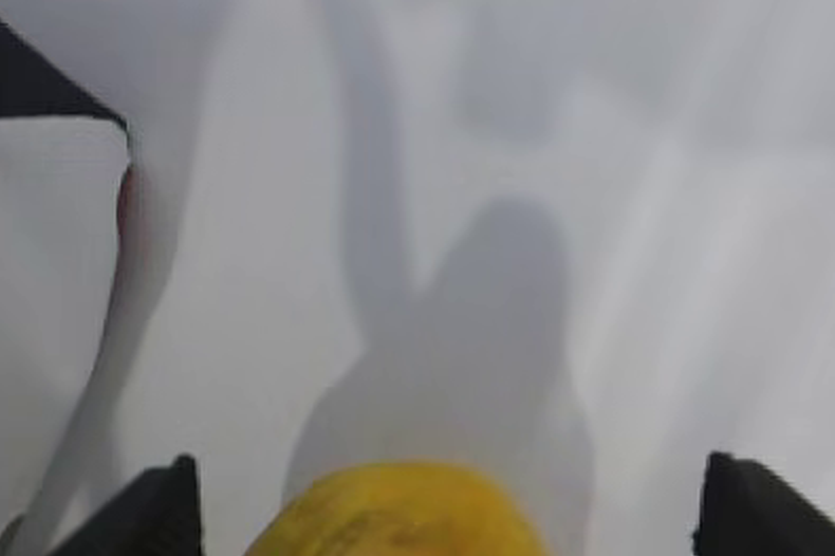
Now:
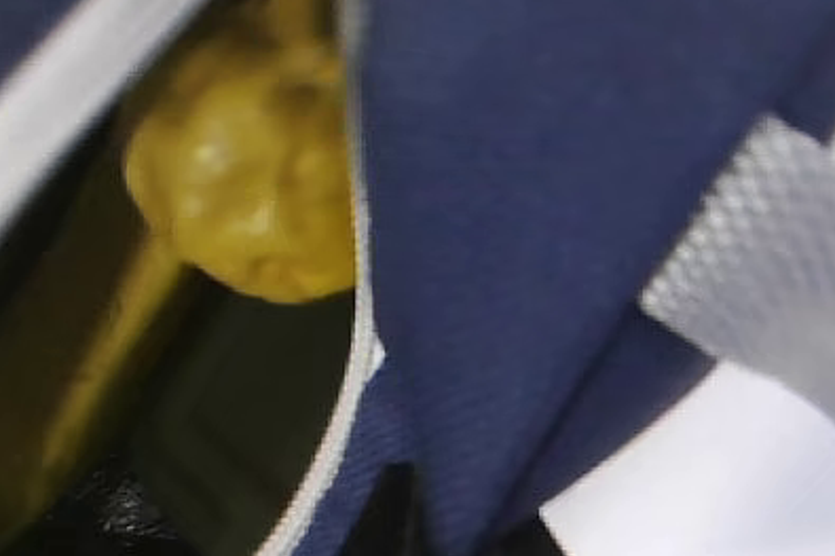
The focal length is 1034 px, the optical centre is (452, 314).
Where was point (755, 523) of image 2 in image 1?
out of view
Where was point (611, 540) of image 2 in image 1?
out of view
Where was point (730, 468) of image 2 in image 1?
out of view
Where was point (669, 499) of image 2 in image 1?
out of view
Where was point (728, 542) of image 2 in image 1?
out of view
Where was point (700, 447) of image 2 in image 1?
out of view
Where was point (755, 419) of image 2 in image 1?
out of view
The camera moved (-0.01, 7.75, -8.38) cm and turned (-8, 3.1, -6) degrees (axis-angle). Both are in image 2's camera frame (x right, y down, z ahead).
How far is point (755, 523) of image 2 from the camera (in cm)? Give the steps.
In image 1: out of view, so can't triangulate
Depth by eye ≈ 30.9 cm
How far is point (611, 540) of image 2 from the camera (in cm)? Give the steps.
In image 1: out of view, so can't triangulate
Depth by eye ≈ 31.4 cm
